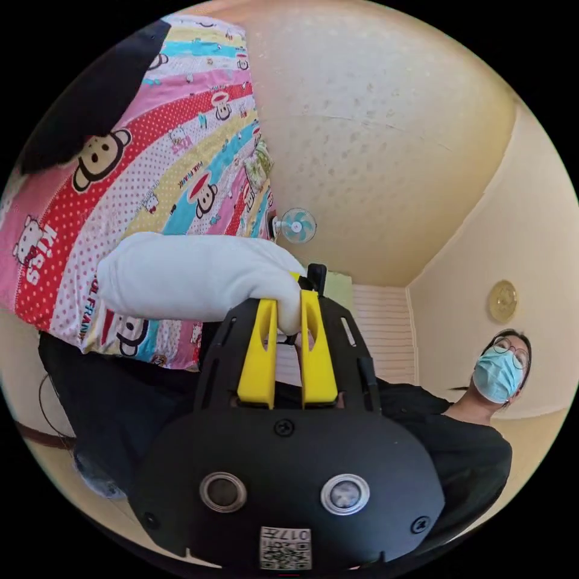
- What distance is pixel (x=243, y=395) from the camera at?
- 0.06 metres
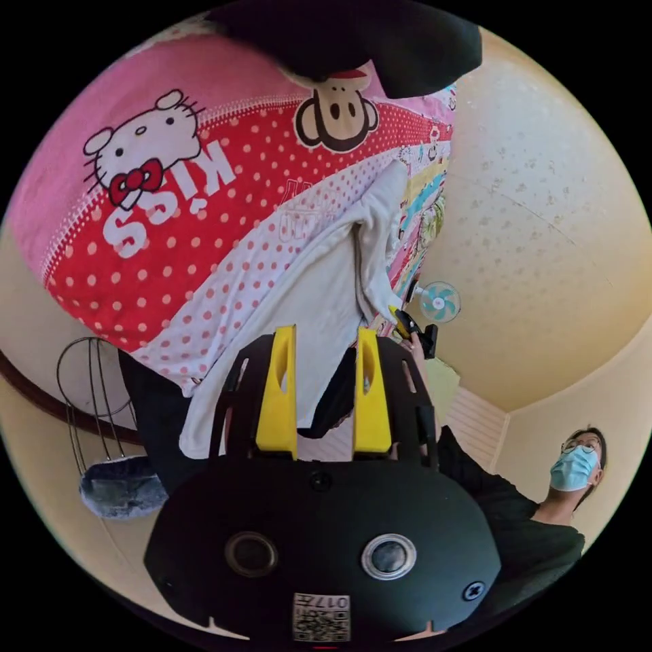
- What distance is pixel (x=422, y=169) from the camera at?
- 0.48 metres
